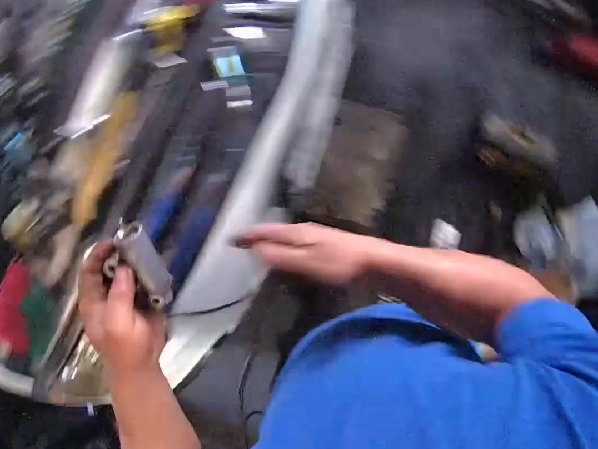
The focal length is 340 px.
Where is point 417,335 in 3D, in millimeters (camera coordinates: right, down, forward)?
(128, 121, 343)

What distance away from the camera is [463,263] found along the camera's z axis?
33.5 centimetres

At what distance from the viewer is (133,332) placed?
27.0 centimetres

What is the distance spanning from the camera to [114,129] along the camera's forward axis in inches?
17.13

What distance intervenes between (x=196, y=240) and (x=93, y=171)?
20.2 cm

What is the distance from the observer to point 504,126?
3.908 ft

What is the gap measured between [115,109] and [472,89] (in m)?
1.331

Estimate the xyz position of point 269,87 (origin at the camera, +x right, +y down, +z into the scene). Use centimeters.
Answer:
(-5.2, -24.0, 56.6)

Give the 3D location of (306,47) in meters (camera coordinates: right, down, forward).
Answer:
(0.014, -0.344, 0.603)

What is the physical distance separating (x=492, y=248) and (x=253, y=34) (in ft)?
3.996

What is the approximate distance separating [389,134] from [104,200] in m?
1.048

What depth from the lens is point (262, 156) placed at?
58.4 centimetres

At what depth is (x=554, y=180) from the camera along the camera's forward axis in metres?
1.114

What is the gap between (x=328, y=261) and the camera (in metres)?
0.328

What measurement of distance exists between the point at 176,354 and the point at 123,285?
1.273 feet

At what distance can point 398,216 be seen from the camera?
1.225 metres

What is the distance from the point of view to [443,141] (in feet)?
4.167
